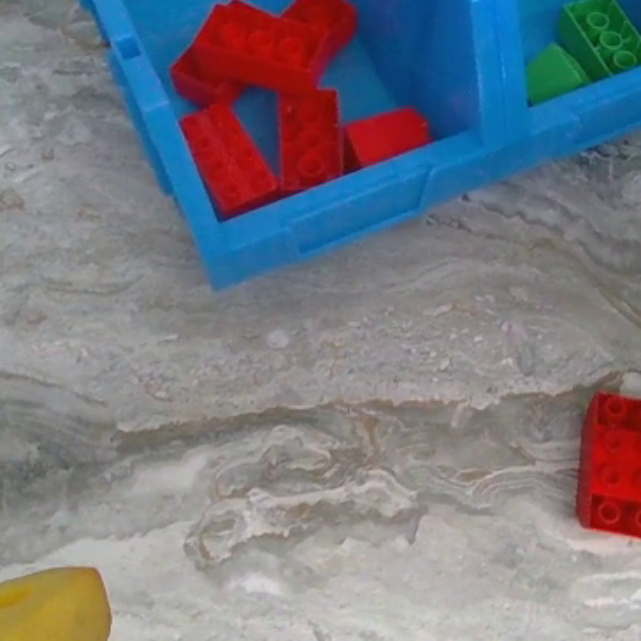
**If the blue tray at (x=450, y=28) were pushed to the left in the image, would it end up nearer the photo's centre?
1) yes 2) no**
1

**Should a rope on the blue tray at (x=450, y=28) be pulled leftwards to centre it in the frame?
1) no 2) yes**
2

